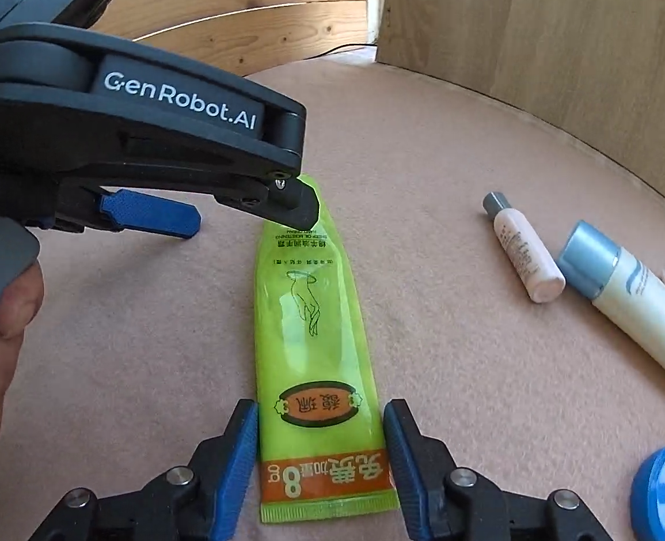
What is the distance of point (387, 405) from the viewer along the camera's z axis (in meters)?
0.105

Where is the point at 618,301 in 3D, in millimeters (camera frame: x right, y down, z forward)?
(144, 10, 136)

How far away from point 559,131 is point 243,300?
0.393 meters

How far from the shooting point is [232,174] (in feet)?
0.344

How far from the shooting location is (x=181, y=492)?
0.199 feet

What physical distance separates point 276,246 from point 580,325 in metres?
0.154

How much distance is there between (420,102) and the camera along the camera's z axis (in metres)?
0.333

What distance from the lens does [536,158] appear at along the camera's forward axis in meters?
0.269

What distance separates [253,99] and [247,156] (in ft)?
0.059

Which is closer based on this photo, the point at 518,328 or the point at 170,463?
the point at 170,463

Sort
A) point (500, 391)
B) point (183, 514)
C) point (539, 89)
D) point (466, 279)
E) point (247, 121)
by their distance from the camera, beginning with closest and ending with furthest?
point (183, 514), point (247, 121), point (500, 391), point (466, 279), point (539, 89)

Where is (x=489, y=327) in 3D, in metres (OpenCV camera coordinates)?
(0.071, 0.024, 0.148)

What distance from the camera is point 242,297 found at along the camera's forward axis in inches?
6.23

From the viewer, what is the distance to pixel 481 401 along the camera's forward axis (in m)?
0.124

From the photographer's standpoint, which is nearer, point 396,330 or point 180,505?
point 180,505

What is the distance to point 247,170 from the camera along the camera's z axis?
0.308 feet

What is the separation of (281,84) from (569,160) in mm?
314

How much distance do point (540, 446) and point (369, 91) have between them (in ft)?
1.164

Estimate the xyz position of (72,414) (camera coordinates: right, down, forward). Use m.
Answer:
(-0.113, 0.059, 0.115)

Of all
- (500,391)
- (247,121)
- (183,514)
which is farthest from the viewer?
(500,391)

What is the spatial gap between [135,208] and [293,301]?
0.302ft

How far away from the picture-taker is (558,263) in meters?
0.162
